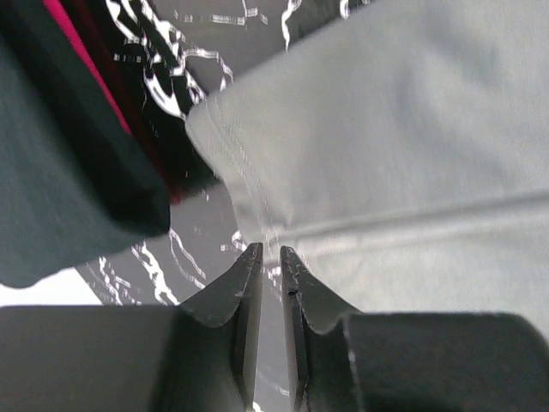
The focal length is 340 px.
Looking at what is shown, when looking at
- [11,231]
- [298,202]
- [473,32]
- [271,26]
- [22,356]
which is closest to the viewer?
[22,356]

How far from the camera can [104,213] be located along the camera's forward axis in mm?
153

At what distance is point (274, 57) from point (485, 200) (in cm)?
10.9

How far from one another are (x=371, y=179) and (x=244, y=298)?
3.52 inches

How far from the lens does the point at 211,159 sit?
178 millimetres

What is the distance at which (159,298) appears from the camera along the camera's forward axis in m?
0.286

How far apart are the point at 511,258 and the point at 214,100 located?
0.510ft

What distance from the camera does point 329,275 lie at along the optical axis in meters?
0.196

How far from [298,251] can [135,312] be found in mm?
160

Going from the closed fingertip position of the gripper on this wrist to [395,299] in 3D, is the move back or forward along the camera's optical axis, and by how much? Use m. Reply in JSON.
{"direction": "forward", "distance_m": 0.036}

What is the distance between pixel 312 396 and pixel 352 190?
0.348 ft

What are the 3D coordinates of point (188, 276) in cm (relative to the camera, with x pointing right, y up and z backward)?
(-6.7, -5.2, -25.6)

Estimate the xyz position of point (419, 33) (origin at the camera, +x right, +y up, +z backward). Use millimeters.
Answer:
(51, 62, -118)

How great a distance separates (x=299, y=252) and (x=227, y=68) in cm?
10.5

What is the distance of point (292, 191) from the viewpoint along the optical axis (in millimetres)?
169

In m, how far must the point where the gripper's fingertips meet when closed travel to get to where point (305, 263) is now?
0.052

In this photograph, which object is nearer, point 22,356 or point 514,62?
point 22,356

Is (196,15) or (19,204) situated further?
(19,204)

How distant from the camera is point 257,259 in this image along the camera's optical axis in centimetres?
12.0

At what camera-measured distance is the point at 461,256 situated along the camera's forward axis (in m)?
0.157

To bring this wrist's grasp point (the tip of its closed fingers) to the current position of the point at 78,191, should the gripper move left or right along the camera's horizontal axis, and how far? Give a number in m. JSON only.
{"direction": "left", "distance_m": 0.088}

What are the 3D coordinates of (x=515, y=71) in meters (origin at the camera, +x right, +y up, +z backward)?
(0.083, 0.048, -0.114)

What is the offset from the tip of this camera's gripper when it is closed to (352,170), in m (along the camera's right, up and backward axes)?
(0.036, 0.037, -0.002)

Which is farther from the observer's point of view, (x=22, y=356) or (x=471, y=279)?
(x=471, y=279)

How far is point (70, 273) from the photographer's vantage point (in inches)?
13.13

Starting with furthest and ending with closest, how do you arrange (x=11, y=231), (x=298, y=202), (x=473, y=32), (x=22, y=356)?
1. (x=11, y=231)
2. (x=298, y=202)
3. (x=473, y=32)
4. (x=22, y=356)

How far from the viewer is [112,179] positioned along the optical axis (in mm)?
177
